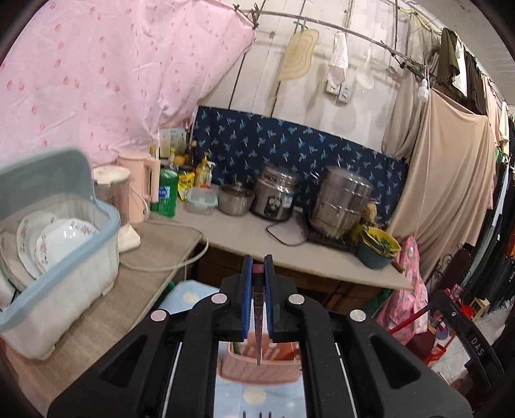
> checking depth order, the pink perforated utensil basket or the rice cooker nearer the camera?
pink perforated utensil basket
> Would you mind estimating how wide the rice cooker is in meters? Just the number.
0.21
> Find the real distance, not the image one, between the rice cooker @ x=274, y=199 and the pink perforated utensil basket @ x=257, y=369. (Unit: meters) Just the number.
0.77
